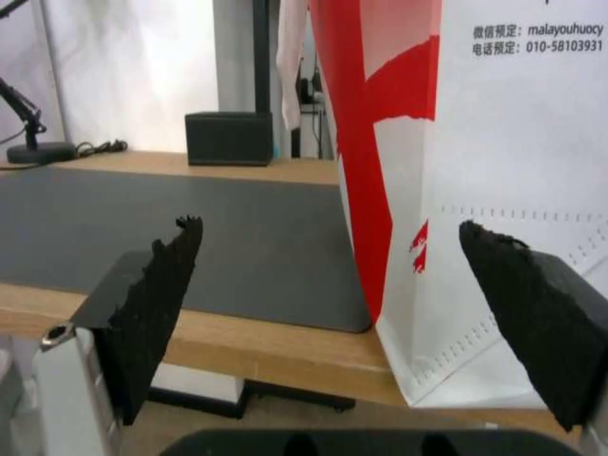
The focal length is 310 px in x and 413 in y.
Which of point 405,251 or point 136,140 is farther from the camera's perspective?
point 136,140

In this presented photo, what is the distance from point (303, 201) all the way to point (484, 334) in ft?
1.219

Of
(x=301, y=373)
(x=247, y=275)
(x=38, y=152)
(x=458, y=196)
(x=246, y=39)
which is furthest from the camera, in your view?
(x=246, y=39)

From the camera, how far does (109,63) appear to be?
3.019 ft

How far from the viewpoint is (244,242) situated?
38.5cm

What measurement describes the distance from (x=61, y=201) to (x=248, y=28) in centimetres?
73.6

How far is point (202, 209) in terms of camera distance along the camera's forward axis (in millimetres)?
484

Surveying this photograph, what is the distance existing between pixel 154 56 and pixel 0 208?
526mm

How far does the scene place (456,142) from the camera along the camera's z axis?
16.0 cm

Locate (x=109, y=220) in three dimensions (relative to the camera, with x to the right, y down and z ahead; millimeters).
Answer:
(-288, -8, 449)

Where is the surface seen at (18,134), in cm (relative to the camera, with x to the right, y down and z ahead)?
(-92.3, -22.5, 98.0)

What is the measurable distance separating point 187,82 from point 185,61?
0.141 ft

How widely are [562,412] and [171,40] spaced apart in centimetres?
101.1

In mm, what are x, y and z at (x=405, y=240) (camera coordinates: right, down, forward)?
(58, 5, 176)

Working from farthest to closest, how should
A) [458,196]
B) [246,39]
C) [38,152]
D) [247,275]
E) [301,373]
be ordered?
[246,39] > [38,152] > [247,275] > [301,373] > [458,196]

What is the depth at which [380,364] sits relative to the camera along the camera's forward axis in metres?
0.214

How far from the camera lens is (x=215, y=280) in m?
0.307

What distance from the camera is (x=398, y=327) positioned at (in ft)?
0.625

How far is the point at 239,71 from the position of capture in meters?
1.000

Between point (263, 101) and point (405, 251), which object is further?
point (263, 101)

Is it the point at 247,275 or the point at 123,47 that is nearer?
the point at 247,275

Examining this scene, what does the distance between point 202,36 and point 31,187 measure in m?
0.494

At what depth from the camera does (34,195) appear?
1.845 ft
